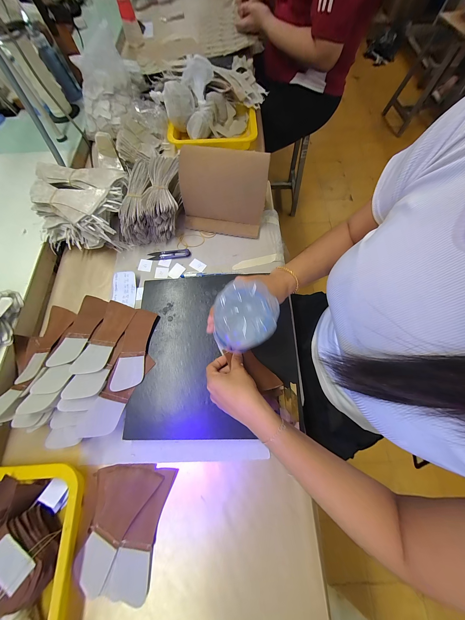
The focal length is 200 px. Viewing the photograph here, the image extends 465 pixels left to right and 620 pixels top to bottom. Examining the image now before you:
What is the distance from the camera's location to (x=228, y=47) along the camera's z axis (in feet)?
2.57

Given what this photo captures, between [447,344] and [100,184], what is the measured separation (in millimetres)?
596

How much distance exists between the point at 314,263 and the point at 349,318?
14.4 cm

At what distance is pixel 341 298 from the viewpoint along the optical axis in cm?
25.4

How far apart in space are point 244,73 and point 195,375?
86.9 cm

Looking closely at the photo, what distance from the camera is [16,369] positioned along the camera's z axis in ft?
1.29

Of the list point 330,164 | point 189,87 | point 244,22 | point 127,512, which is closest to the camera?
point 127,512

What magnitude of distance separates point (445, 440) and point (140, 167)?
2.193ft

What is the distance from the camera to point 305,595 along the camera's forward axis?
11.92 inches

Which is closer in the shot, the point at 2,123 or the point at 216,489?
the point at 216,489

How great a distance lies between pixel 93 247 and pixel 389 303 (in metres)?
0.56

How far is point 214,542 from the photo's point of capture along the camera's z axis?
31.5cm

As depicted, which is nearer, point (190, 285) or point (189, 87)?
point (190, 285)

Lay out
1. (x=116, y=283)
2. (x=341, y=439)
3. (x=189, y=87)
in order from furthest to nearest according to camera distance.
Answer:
(x=189, y=87)
(x=116, y=283)
(x=341, y=439)

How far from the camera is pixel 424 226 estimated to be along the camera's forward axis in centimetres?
18.8

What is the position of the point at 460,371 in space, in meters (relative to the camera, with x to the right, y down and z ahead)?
(0.163, 0.044, 0.145)

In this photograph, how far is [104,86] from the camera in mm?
547

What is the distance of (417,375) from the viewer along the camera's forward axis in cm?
16.6

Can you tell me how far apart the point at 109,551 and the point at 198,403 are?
234 millimetres

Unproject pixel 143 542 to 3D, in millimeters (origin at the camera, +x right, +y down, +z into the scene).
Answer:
(-135, 354, 308)

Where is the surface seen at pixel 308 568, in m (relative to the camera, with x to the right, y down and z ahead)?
(0.117, 0.401, 0.314)

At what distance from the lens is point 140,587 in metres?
0.29

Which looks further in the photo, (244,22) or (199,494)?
(244,22)
